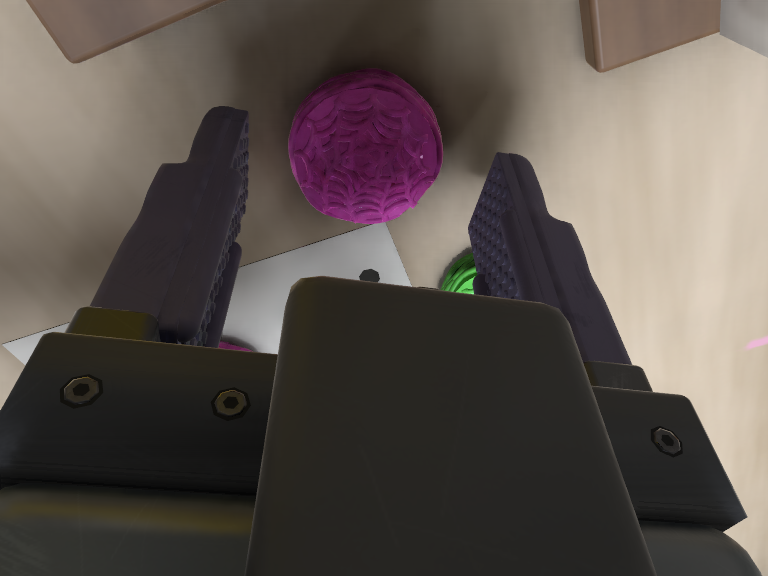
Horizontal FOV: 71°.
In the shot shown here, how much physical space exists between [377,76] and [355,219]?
1.77 inches

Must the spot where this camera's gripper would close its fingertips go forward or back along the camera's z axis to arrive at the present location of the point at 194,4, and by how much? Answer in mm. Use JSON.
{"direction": "back", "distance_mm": 36}

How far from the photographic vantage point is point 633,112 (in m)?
0.173

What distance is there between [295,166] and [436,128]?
4.5cm

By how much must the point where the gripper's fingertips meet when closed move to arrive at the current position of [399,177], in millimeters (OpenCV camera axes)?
(9, -2, 15)

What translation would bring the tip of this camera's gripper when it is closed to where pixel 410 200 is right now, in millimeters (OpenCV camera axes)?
(13, 5, 19)

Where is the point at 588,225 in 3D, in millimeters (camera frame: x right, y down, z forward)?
(76, -23, 199)

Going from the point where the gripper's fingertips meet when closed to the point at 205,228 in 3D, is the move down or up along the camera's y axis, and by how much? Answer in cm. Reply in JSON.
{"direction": "down", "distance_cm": 2.1}

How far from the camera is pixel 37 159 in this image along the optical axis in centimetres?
17.6

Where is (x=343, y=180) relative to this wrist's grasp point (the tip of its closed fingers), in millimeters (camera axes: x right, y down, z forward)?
(-8, -1, 14)

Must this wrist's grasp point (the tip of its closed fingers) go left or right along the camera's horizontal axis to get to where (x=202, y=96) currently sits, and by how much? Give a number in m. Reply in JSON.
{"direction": "left", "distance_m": 0.051}

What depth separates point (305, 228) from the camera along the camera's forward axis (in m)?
0.196

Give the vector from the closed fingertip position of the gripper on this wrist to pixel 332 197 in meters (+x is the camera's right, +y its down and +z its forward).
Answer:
(-0.012, 0.004, 0.018)

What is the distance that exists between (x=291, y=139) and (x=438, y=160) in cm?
4.5

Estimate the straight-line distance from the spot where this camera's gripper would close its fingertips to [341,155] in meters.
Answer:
0.014

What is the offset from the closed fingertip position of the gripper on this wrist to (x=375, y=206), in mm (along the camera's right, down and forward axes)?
(2, 6, 20)

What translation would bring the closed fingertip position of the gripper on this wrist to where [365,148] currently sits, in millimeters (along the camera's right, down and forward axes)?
(-1, -9, 8)

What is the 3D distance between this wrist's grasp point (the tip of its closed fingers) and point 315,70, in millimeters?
37

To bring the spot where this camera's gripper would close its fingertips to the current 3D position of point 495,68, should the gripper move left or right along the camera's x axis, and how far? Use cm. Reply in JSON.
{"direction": "right", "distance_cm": 3.8}

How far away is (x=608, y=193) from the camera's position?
19.1 cm
